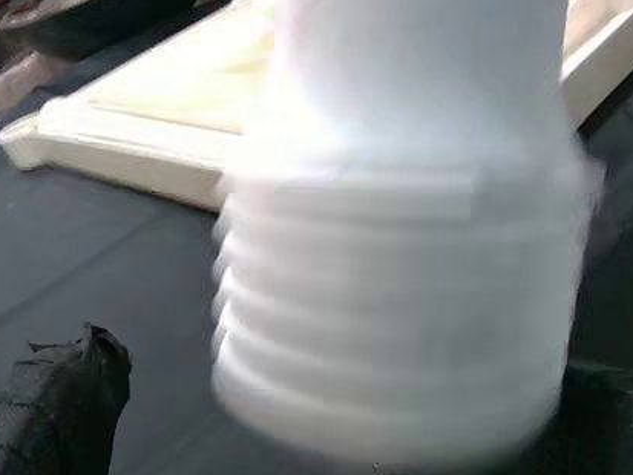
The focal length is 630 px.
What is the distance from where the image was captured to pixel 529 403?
8.0 centimetres

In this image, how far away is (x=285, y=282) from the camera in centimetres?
7.5

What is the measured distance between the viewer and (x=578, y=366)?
8.3cm

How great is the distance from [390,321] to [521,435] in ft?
0.09

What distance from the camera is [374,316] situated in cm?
7.0

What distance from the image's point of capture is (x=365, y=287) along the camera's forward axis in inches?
2.74

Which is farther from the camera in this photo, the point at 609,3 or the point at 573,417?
the point at 609,3

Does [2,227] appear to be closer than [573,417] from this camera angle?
No

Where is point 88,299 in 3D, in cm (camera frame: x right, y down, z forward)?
(-13.8, 3.8, 36.9)

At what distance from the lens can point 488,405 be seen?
0.08 metres

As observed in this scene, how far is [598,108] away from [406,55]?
346 millimetres

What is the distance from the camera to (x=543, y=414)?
0.08 metres

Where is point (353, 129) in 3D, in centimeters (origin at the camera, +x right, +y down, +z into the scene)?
(0.4, -1.2, 7.1)

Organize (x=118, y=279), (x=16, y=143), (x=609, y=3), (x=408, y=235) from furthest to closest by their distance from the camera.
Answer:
(x=16, y=143) > (x=609, y=3) > (x=118, y=279) > (x=408, y=235)

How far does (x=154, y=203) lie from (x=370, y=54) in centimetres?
40.5

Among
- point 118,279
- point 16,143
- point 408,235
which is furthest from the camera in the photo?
point 16,143

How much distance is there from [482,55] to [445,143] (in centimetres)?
1.2

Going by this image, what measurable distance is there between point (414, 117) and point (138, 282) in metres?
0.32

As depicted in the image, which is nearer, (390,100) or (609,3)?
(390,100)

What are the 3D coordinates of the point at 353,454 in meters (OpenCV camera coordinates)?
(0.004, 0.026, 0.073)

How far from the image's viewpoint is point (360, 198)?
67 millimetres

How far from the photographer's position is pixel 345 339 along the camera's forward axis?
0.07 m
